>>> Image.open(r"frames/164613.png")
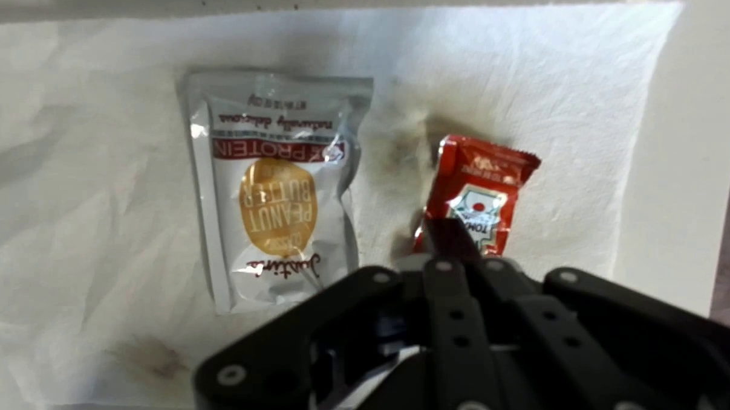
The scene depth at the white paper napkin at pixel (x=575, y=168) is 181 millimeters.
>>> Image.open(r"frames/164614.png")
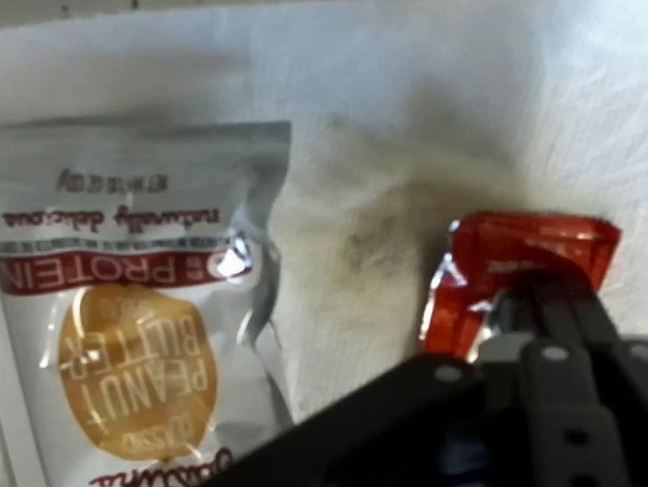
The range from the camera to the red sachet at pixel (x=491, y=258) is 157 millimeters.
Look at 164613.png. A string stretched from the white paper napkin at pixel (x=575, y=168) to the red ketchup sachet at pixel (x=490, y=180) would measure 38 millimeters.
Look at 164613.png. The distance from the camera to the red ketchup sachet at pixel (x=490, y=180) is 173 millimeters.
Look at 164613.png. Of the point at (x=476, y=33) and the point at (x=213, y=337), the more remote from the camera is the point at (x=213, y=337).
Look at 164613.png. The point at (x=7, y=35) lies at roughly 161 millimeters from the camera.
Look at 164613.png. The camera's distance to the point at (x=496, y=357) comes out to 93 millimeters.
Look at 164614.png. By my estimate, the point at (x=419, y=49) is 146 millimeters from the camera.
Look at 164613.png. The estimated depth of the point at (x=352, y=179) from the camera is 174 millimeters.
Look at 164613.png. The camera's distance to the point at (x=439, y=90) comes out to 170 millimeters.
